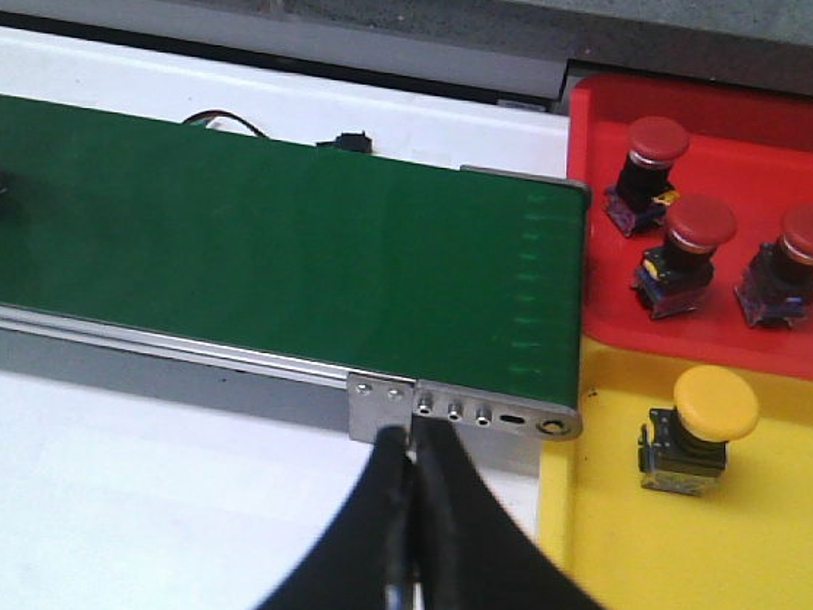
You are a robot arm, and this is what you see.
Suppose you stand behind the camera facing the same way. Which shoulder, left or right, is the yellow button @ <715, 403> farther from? left
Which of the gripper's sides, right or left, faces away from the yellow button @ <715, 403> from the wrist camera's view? left
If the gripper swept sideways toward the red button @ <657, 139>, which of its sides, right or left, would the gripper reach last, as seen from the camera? right
